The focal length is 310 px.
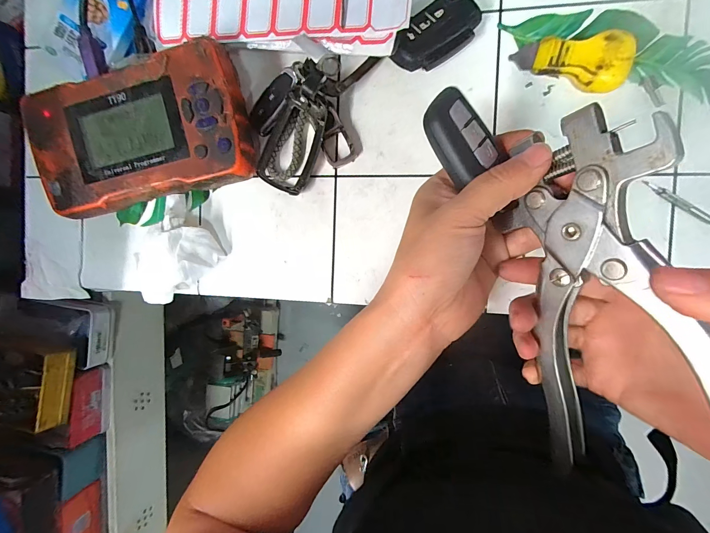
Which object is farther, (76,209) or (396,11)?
(76,209)

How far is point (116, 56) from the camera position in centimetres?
25.6

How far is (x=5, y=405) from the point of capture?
0.374m

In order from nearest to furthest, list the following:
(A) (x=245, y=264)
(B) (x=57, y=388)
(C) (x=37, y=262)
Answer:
(A) (x=245, y=264) < (C) (x=37, y=262) < (B) (x=57, y=388)

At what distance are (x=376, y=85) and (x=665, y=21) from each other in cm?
20.1

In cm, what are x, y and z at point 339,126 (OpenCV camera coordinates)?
(-1.2, -11.0, 24.6)

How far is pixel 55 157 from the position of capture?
0.248 meters

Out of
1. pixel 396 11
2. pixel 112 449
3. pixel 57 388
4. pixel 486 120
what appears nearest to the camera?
pixel 396 11

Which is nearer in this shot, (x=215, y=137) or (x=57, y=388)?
(x=215, y=137)

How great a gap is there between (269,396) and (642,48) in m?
0.352

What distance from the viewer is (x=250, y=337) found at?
88.1 centimetres

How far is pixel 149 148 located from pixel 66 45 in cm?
12.7

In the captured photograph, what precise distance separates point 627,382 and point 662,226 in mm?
124

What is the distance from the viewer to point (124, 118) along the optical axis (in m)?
0.237

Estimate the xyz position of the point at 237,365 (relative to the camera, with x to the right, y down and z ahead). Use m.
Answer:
(-0.340, 0.288, 0.905)

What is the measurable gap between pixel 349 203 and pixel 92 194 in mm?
206

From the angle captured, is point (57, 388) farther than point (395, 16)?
Yes

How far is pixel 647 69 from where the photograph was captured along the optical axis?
217 mm

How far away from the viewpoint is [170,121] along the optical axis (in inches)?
9.14

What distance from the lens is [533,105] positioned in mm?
229

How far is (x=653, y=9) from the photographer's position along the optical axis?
0.216 meters

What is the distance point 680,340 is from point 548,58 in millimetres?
197

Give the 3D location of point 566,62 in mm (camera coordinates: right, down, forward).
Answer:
(146, -140, 215)
